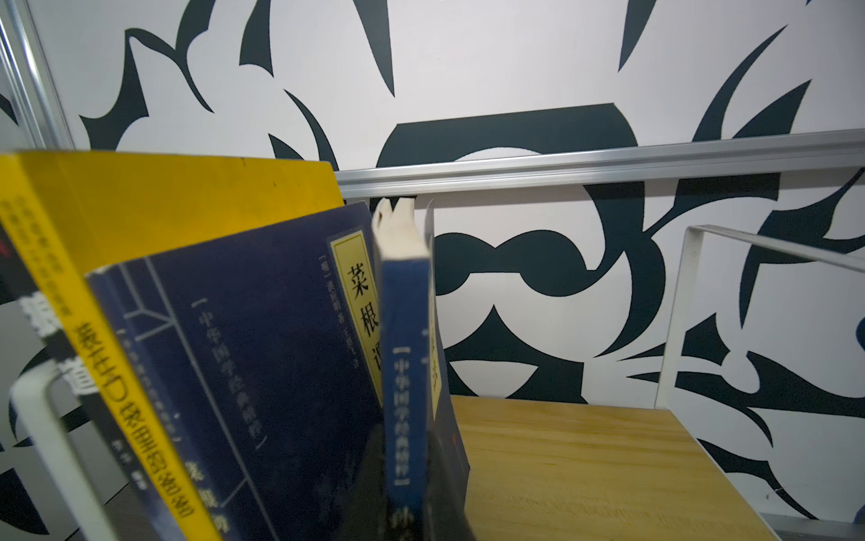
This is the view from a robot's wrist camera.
Q: Split the photo with one vertical cut so the yellow book at pixel 91,209 and the navy book at pixel 244,320 land in different parts: is the yellow book at pixel 91,209 in the left or right part?
A: Left.
Q: Does reaching the yellow label at pixel 349,246 with the camera take a longer move than reaching the yellow book at pixel 91,209?
A: Yes.
Q: In a photo editor, should I drag the navy book at pixel 244,320 left or right to bring it horizontally closer to the yellow book at pixel 91,209?
A: Left.
Q: If a photographer sorted just the yellow book at pixel 91,209 and the yellow label at pixel 349,246 into near and far layers, would the yellow book at pixel 91,209 go in the foreground or the background?
A: The foreground.
